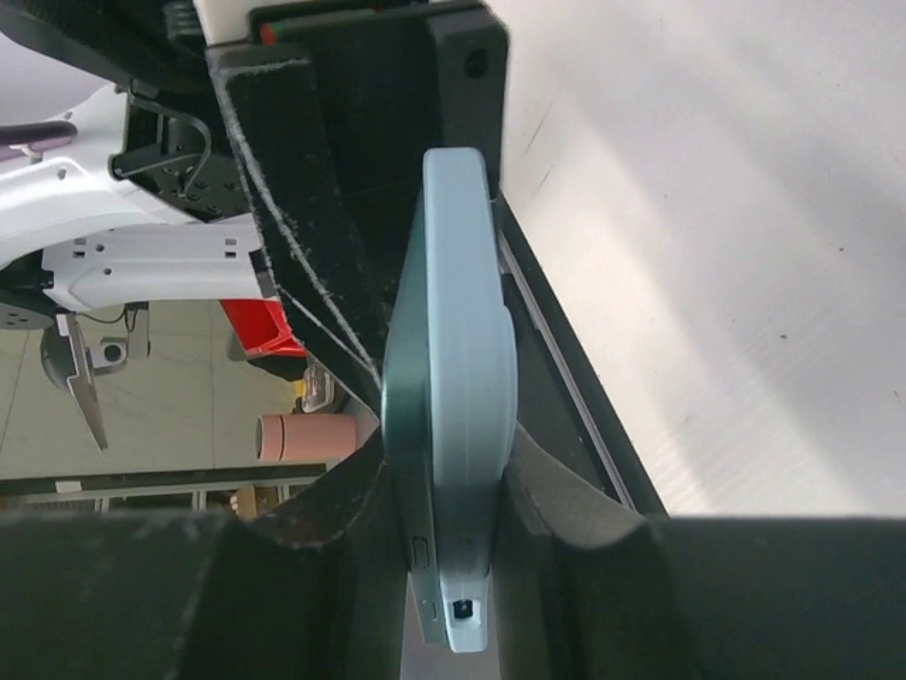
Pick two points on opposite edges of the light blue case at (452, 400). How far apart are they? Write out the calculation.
True size ≈ 2.2 cm
Edge pixels: (382, 400), (517, 400)
Size in pixels = 517 - 382 = 135 px
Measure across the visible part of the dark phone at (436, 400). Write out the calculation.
True size ≈ 2.3 cm
Edge pixels: (381, 400), (517, 400)
Size in pixels = 517 - 381 = 136 px
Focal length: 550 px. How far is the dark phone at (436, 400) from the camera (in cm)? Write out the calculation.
Distance = focal length · true size / size in pixels = 550 · 2.3 / 136 = 9.3 cm
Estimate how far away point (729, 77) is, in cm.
29.1
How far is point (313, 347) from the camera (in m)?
0.190
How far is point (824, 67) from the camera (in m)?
0.248
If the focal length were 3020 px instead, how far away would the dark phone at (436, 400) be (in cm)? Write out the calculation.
Distance = focal length · true size / size in pixels = 3020 · 2.3 / 136 = 51.1 cm
